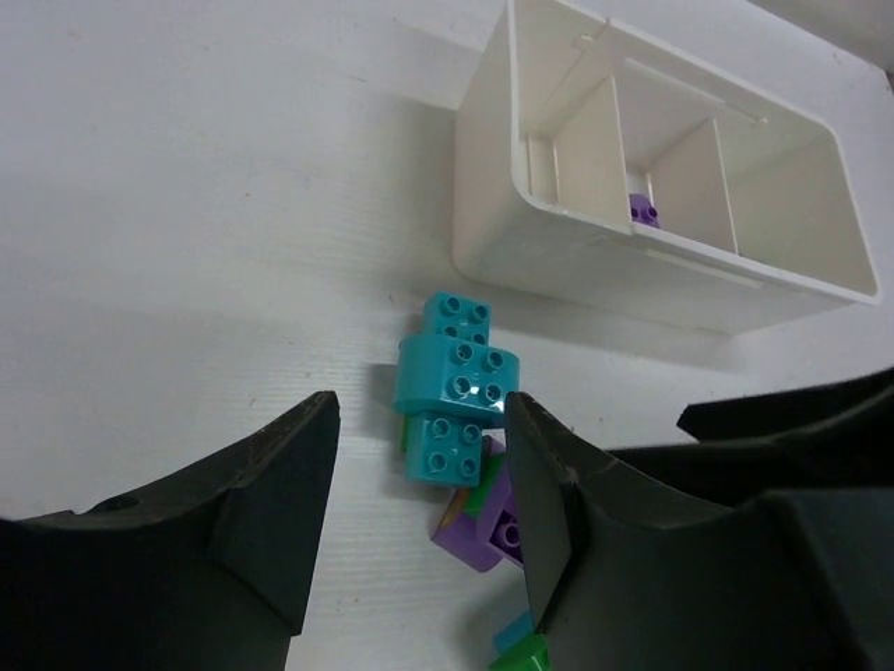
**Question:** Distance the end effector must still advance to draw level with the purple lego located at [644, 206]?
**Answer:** 20.3 centimetres.

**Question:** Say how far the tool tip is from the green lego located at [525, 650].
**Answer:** 15.6 centimetres.

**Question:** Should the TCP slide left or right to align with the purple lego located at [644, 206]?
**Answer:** Right.

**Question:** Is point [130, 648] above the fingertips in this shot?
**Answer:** No.

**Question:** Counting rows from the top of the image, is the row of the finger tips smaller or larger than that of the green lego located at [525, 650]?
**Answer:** Smaller.

